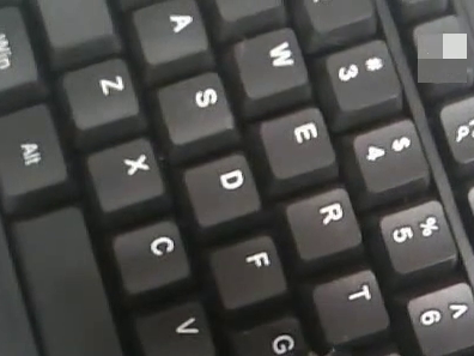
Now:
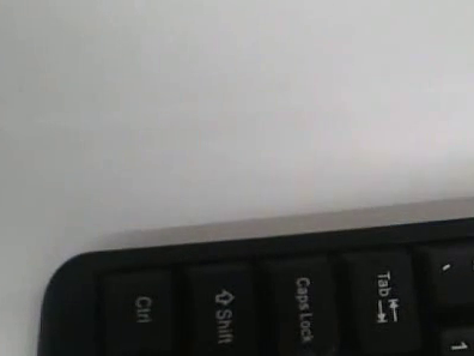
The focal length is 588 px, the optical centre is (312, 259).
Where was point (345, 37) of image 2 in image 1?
out of view
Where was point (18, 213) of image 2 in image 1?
out of view
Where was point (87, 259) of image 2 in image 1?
out of view
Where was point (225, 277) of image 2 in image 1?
out of view
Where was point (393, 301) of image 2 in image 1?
out of view
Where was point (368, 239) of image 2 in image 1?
out of view
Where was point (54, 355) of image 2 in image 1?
out of view
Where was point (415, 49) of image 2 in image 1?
out of view
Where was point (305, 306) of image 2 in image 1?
out of view
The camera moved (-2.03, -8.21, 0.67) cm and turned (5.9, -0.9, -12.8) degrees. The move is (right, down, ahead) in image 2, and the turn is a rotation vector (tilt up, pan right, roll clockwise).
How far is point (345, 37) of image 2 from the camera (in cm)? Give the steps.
Match in image 1: out of view, so can't triangulate
Depth ≈ 17.0 cm
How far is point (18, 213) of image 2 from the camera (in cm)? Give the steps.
Match in image 1: out of view, so can't triangulate
Depth ≈ 15.5 cm
